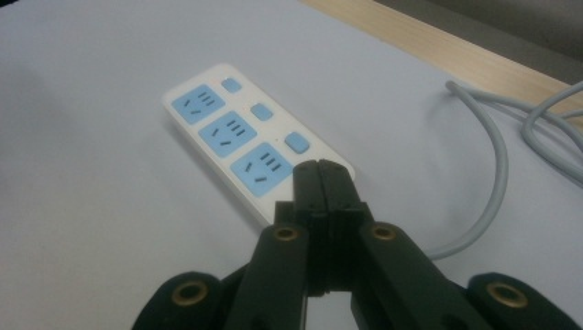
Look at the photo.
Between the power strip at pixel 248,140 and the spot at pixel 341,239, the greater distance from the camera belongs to the power strip at pixel 248,140.
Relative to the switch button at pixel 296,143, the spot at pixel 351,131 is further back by 45 mm.
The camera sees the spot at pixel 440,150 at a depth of 254 mm.
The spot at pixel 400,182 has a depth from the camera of 238 mm.
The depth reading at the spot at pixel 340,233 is 82 mm.
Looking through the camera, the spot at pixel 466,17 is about 1399 mm away.
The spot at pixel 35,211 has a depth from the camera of 226 mm.
